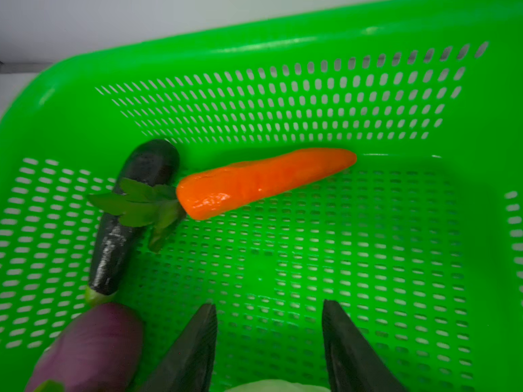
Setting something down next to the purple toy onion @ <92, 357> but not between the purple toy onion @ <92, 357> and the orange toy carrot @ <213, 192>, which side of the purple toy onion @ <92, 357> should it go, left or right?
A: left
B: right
A: left
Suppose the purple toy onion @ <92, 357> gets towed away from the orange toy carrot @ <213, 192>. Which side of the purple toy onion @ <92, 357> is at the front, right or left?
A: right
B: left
B: left
